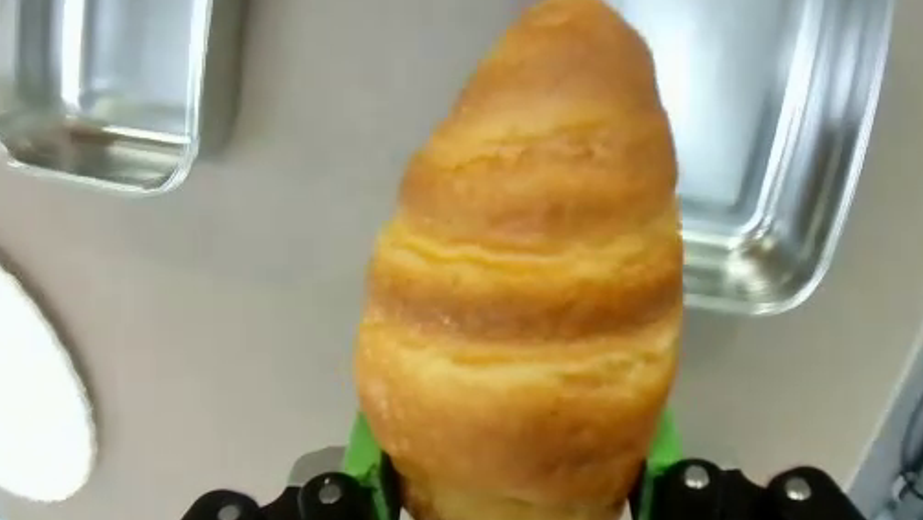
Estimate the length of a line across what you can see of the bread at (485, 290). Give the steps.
Actual span ≈ 5.4 cm
Edge pixels: (369, 271), (681, 323)
Span in the image = √((681 − 369)² + (323 − 271)²) = 316 px
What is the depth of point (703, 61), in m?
0.279
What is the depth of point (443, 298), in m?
0.102
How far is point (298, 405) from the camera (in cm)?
35.9
